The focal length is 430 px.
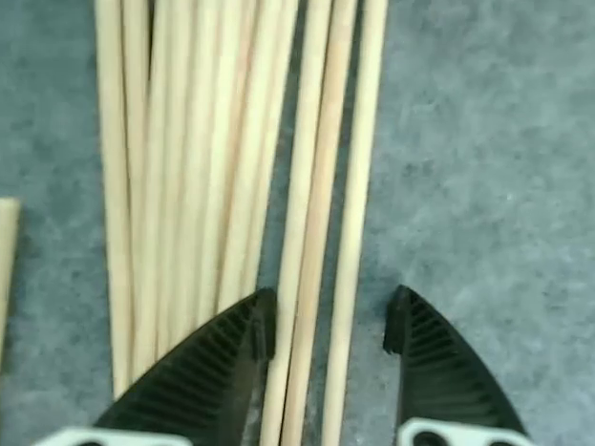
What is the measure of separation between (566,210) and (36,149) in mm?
144

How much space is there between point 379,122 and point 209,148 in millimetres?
46

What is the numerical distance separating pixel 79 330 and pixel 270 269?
0.055 m

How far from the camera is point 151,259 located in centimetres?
11.7

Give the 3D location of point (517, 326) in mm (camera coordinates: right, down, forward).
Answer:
(63, 30, 123)

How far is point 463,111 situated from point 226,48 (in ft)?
0.211

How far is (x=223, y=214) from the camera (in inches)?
4.65

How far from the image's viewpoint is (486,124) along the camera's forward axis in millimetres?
116

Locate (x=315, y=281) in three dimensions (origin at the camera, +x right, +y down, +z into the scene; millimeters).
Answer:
(5, 16, 118)

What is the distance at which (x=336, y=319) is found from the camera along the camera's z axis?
0.385ft

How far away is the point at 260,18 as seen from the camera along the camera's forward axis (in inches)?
4.29

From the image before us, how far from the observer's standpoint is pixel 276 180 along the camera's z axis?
0.388 feet

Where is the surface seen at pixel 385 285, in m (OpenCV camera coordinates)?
(0.025, 0.017, 0.120)

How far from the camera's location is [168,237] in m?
0.117

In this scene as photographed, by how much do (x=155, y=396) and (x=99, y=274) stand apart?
0.152 feet

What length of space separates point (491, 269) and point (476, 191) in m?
0.023

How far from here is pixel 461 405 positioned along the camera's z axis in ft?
0.266

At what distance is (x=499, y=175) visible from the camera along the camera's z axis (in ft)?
0.386
